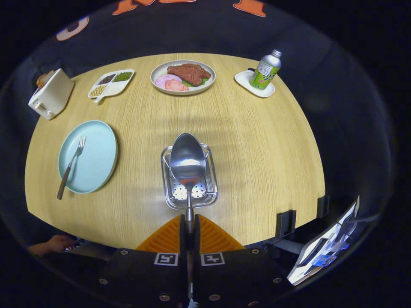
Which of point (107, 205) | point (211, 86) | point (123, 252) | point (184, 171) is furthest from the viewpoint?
point (211, 86)

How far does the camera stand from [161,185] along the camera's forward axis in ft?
0.931

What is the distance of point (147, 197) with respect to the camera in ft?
0.896

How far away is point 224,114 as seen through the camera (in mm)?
363

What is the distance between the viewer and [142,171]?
0.949 feet

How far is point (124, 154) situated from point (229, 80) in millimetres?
428

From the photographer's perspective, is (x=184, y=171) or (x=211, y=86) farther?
(x=211, y=86)

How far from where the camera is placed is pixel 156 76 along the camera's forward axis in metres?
0.374

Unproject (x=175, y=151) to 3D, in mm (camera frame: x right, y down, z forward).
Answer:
(-33, -4, 153)

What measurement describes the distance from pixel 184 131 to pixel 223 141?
98 millimetres

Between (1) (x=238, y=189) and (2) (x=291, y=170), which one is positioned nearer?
(1) (x=238, y=189)

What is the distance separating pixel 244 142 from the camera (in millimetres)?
344

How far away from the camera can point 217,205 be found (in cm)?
28.9

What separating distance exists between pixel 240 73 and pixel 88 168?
603mm

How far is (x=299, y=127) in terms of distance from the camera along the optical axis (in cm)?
40.1

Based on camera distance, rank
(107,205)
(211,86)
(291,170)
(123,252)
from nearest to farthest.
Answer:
(123,252), (107,205), (291,170), (211,86)

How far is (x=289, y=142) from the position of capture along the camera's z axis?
14.55 inches

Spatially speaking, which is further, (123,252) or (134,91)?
(134,91)

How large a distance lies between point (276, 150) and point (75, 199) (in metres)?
0.576

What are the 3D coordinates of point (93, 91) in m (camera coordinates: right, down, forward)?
(-0.392, -0.269, 0.335)

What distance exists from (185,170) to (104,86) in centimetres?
48.5

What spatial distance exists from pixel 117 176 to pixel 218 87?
16.17 inches

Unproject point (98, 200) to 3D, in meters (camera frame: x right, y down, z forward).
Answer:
(-0.257, 0.130, 0.251)
